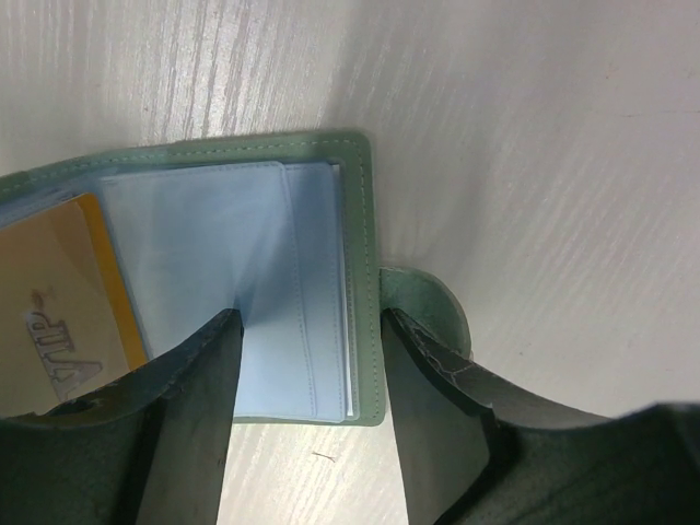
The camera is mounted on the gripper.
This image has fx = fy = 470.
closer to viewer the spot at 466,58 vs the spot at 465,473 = spot at 465,473
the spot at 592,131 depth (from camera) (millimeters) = 126
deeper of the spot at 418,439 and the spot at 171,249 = spot at 171,249
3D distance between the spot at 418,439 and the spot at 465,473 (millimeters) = 30
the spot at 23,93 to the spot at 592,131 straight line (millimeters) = 157
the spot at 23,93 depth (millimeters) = 129
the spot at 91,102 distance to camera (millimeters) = 129
